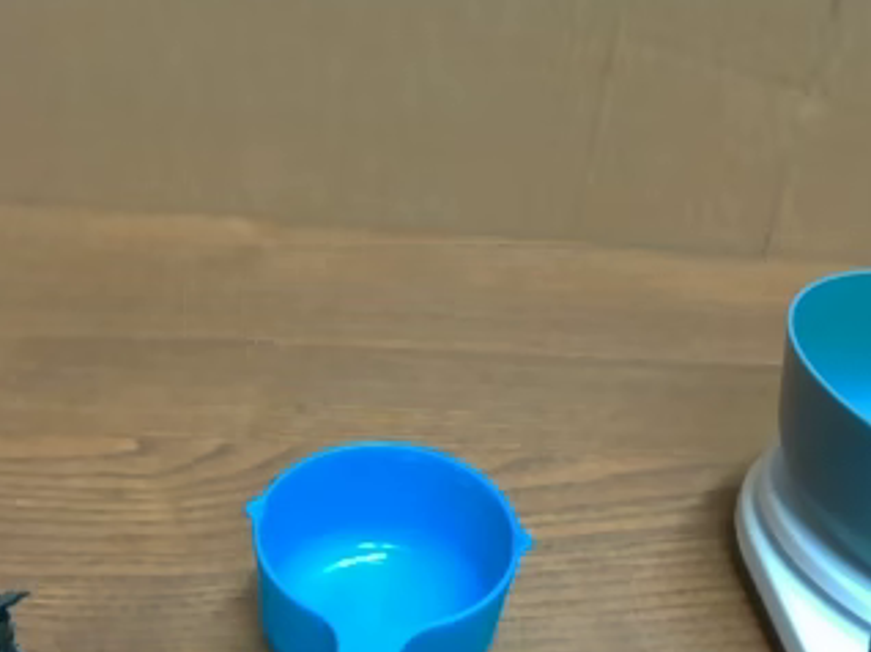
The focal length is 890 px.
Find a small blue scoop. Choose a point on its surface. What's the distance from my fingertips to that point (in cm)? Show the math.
Where the fingertips would meet: at (449, 643), depth ≈ 9.5 cm
Small blue scoop: at (390, 541), depth ≈ 33.5 cm
Forward = object depth - fingertip depth = 33.5 - 9.5 = 24.0 cm
Right of the fingertips ≈ -2.5 cm
Down from the fingertips ≈ 4.6 cm
Distance = sqrt(forward^2 + right^2 + down^2) = sqrt(24.0^2 + (-2.5)^2 + 4.6^2) = 24.6 cm
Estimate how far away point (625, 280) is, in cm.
58.7
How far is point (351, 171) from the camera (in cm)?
59.8
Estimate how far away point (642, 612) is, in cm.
33.4
